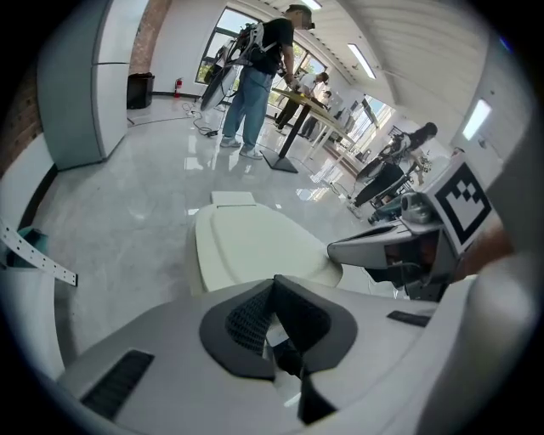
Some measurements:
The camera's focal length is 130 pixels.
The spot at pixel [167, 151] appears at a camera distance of 0.79 meters.
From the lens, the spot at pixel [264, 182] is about 1.08 meters away.
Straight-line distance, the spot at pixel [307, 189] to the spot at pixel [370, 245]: 1.31 meters.
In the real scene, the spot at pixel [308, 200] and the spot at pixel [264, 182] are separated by 0.45 meters, point to point.
